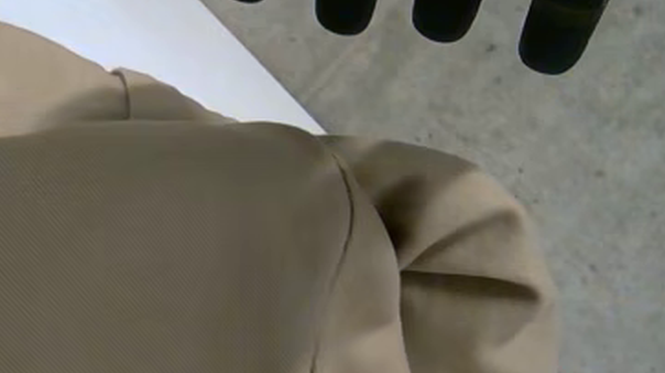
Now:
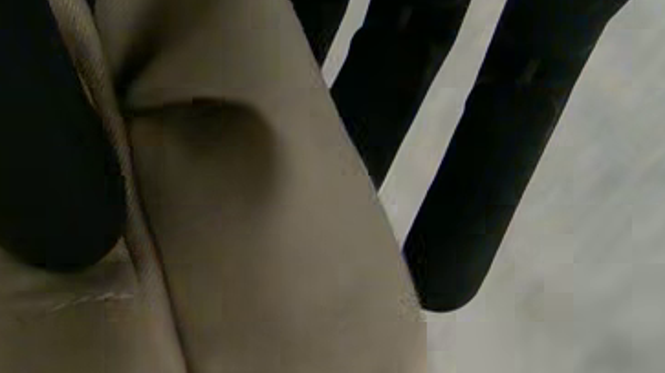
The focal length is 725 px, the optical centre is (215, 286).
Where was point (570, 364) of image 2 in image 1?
out of view
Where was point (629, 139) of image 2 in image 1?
out of view
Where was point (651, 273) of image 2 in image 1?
out of view
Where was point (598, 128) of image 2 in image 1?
out of view
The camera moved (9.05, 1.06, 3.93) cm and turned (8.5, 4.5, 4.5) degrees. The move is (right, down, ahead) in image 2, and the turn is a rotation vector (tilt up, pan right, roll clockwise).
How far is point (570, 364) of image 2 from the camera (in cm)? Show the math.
Same point in image 1: out of view, so can't triangulate
Estimated depth ≈ 53.9 cm
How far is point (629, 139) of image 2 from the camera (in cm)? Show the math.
Same point in image 1: out of view, so can't triangulate
Estimated depth ≈ 50.3 cm
